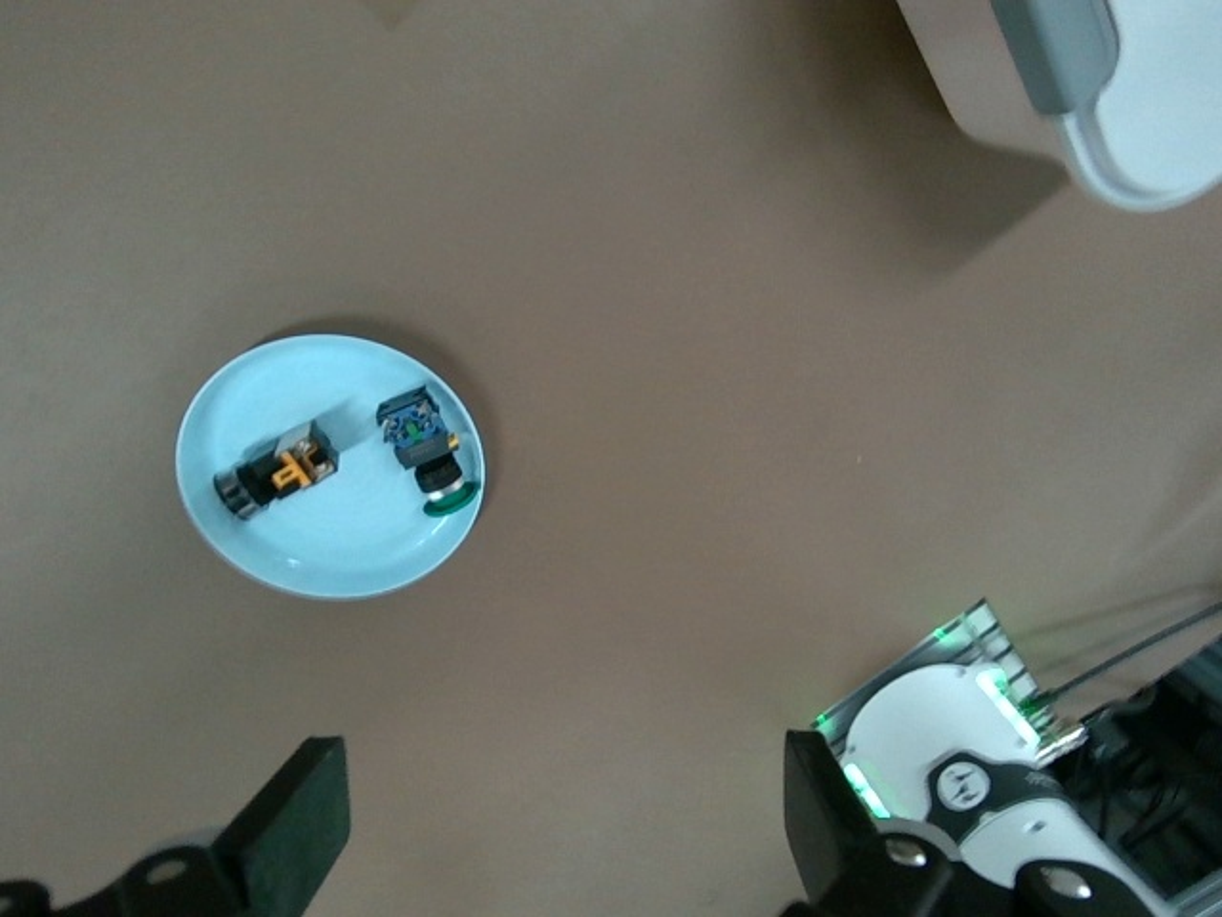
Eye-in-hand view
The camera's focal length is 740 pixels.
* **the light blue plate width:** 18.8 centimeters
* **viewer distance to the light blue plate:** 50.9 centimeters
